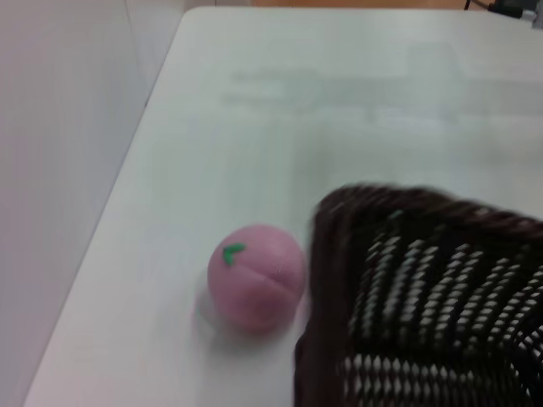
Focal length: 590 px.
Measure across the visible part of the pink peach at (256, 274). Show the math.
Real size ≈ 7.4 cm
Endpoints: (256, 224), (256, 336)
Apparent size = 336 − 224 = 112 px
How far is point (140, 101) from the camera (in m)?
0.549
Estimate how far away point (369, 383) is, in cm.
34.1
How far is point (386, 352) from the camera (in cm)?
35.4
